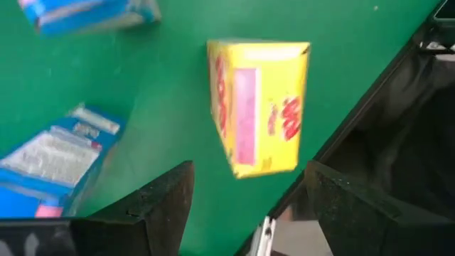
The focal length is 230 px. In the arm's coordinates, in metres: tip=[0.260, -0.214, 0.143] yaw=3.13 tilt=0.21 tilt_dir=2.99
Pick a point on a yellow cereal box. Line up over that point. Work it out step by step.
Yellow cereal box: at (258, 68)
Going straight down, the gripper lands at: (241, 153)
Gap right in the image ≈ 0.007 m
Gap up in the image ≈ 0.045 m
Image right, in the arm's axes = (cos(yaw), sin(yaw)) = (cos(3.13), sin(3.13)) = (-1.000, 0.012)
Image up, in the arm's axes = (-sin(yaw), cos(yaw)) = (-0.012, -1.000)
Move = gap right × image right + gap up × image up = 0.007 × (-1.000, 0.012) + 0.045 × (-0.012, -1.000) = (-0.008, -0.045) m
New position = tip + move = (0.260, -0.214) + (-0.008, -0.045) = (0.252, -0.259) m
Distance to move = √((-0.008)² + (-0.045)²) = 0.046 m
Lined up to begin with (within 0.02 m)? 0.046 ≥ 0.02, so no
